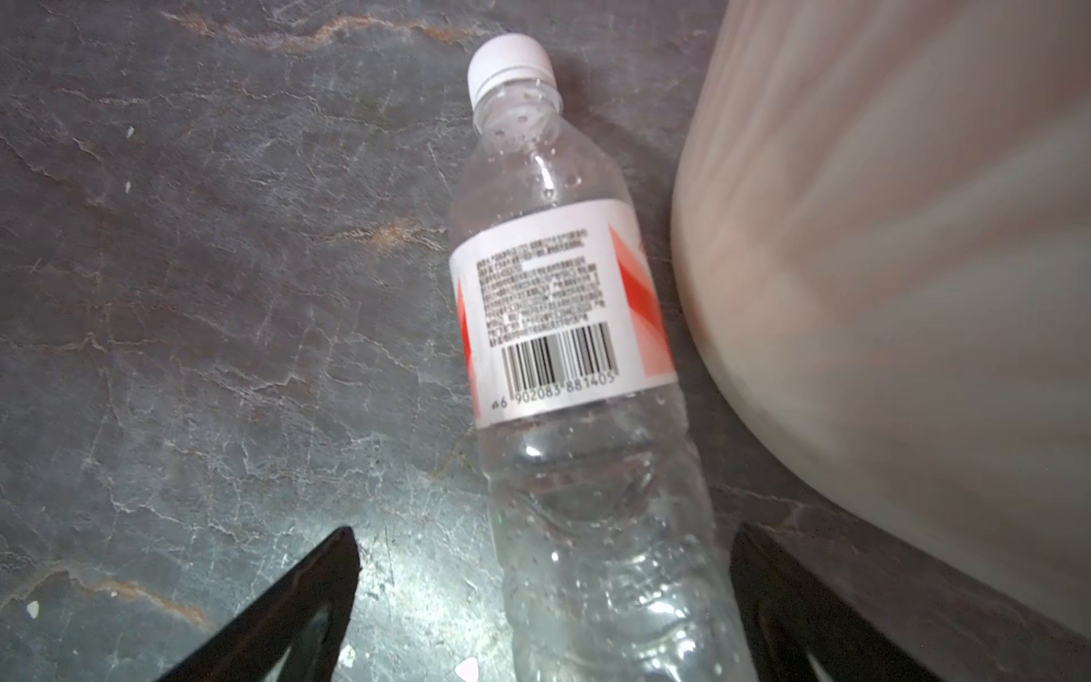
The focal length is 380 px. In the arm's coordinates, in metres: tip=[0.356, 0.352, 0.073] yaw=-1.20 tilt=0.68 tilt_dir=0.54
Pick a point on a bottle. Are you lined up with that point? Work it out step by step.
Bottle: at (665, 633)
Spot straight below the gripper: (536, 545)
Error right in the picture ≈ 0.029 m
Error up in the picture ≈ -0.013 m
Picture right, in the arm's axes = (cos(yaw), sin(yaw)) = (cos(-1.20), sin(-1.20)) = (0.362, -0.932)
Picture up, in the arm's axes = (-sin(yaw), cos(yaw)) = (0.932, 0.362)
Move = error right × picture right + error up × picture up = 0.029 × (0.362, -0.932) + (-0.013) × (0.932, 0.362) = (-0.002, -0.032) m
Goal = tip + move = (0.356, 0.352) + (-0.002, -0.032) = (0.354, 0.320) m
Distance to move = √((-0.002)² + (-0.032)²) = 0.032 m
Lined up (within 0.02 m)? 0.032 ≥ 0.02, so no
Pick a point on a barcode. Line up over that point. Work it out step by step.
Barcode: at (573, 353)
Spot straight below the gripper: (536, 545)
Error right in the picture ≈ 0.011 m
Error up in the picture ≈ 0.045 m
Picture right, in the arm's axes = (cos(yaw), sin(yaw)) = (cos(-1.20), sin(-1.20)) = (0.362, -0.932)
Picture up, in the arm's axes = (-sin(yaw), cos(yaw)) = (0.932, 0.362)
Move = error right × picture right + error up × picture up = 0.011 × (0.362, -0.932) + 0.045 × (0.932, 0.362) = (0.046, 0.006) m
Goal = tip + move = (0.356, 0.352) + (0.046, 0.006) = (0.402, 0.358) m
Distance to move = √(0.046² + 0.006²) = 0.046 m
Lined up before the move (within 0.02 m)? 0.046 ≥ 0.02, so no
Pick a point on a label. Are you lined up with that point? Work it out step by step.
Label: at (554, 290)
Spot straight below the gripper: (536, 545)
Error right in the picture ≈ 0.006 m
Error up in the picture ≈ 0.061 m
Picture right, in the arm's axes = (cos(yaw), sin(yaw)) = (cos(-1.20), sin(-1.20)) = (0.362, -0.932)
Picture up, in the arm's axes = (-sin(yaw), cos(yaw)) = (0.932, 0.362)
Move = error right × picture right + error up × picture up = 0.006 × (0.362, -0.932) + 0.061 × (0.932, 0.362) = (0.059, 0.016) m
Goal = tip + move = (0.356, 0.352) + (0.059, 0.016) = (0.415, 0.368) m
Distance to move = √(0.059² + 0.016²) = 0.061 m
Lined up (within 0.02 m)? 0.061 ≥ 0.02, so no
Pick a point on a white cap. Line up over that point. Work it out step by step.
White cap: at (509, 58)
Spot straight below the gripper: (536, 545)
Error right in the picture ≈ -0.009 m
Error up in the picture ≈ 0.143 m
Picture right, in the arm's axes = (cos(yaw), sin(yaw)) = (cos(-1.20), sin(-1.20)) = (0.362, -0.932)
Picture up, in the arm's axes = (-sin(yaw), cos(yaw)) = (0.932, 0.362)
Move = error right × picture right + error up × picture up = -0.009 × (0.362, -0.932) + 0.143 × (0.932, 0.362) = (0.130, 0.060) m
Goal = tip + move = (0.356, 0.352) + (0.130, 0.060) = (0.486, 0.412) m
Distance to move = √(0.130² + 0.060²) = 0.143 m
Lined up before the move (within 0.02 m)? 0.143 ≥ 0.02, so no
